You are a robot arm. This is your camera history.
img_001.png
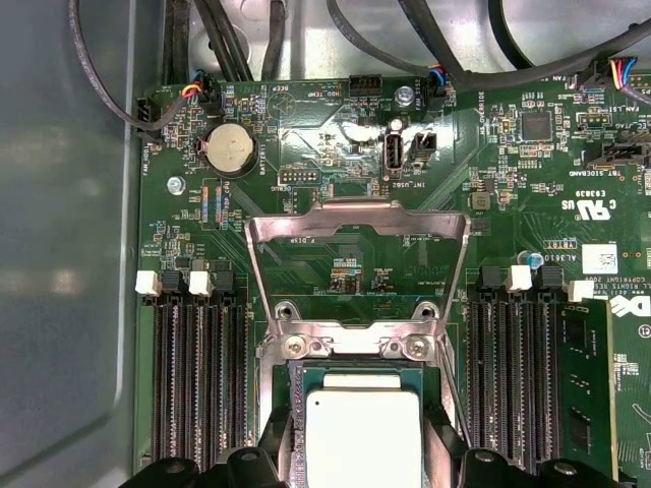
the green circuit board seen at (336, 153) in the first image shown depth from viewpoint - 6 in
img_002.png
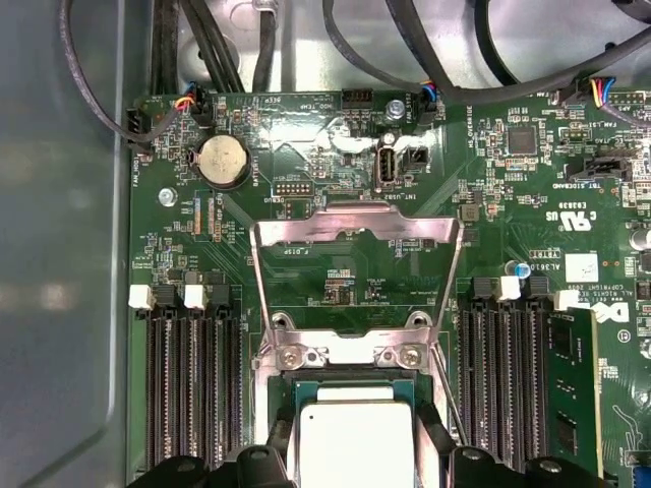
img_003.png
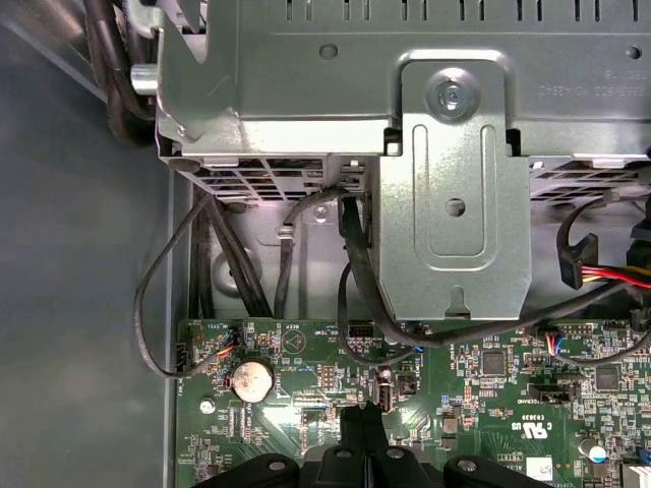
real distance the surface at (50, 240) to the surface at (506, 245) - 5 in
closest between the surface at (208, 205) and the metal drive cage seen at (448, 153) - the metal drive cage seen at (448, 153)
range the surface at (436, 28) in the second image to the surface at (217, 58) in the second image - 4 in
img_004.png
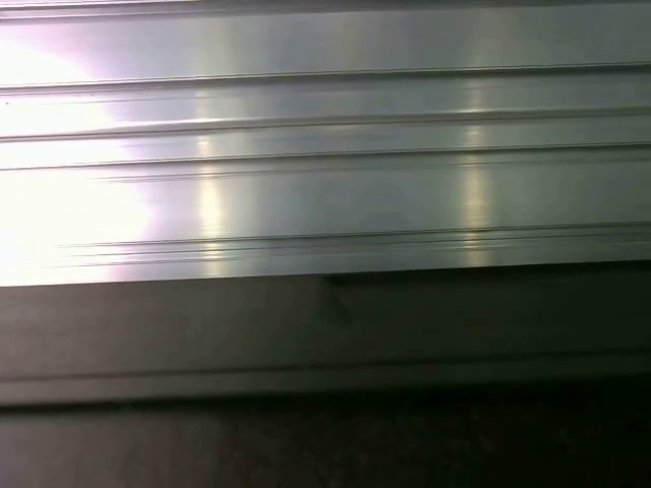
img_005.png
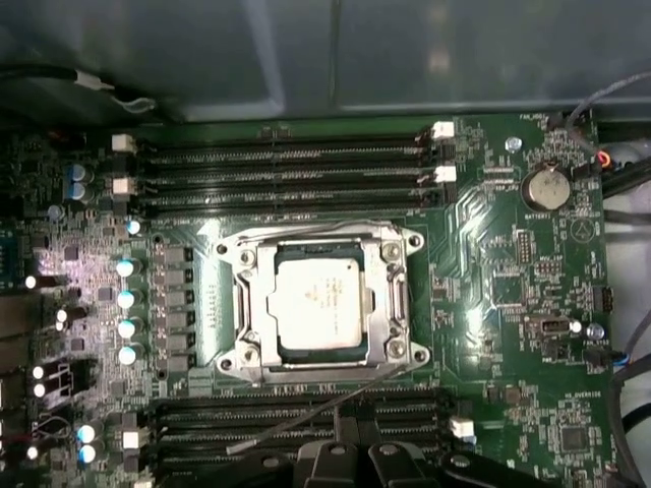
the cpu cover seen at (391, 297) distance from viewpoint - 8 in
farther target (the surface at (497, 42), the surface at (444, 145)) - the surface at (444, 145)
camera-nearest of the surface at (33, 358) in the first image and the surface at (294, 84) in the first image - the surface at (33, 358) in the first image
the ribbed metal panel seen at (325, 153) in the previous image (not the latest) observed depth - 8 in
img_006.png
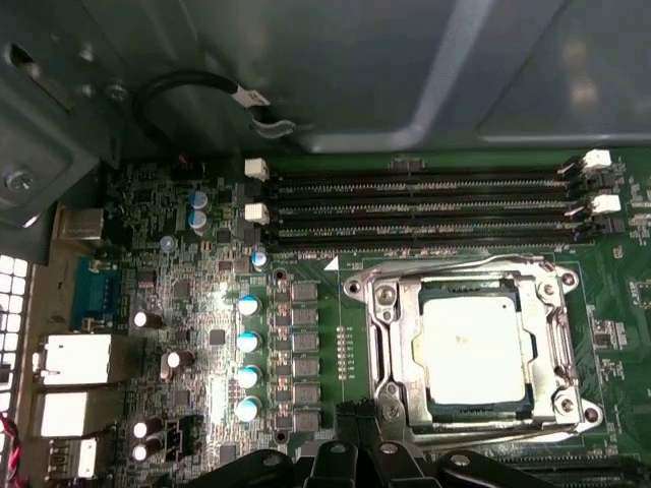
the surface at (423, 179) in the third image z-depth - 5 in
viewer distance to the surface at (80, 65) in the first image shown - 5 in
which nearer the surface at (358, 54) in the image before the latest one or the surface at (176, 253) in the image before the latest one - the surface at (358, 54) in the image before the latest one
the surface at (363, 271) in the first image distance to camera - 6 in
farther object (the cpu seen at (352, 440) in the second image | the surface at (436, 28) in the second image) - the surface at (436, 28) in the second image
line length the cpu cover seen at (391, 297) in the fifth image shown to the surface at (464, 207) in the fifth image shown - 2 in
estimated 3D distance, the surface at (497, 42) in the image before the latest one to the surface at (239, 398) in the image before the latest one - 7 in
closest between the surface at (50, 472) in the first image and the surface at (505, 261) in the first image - the surface at (50, 472) in the first image
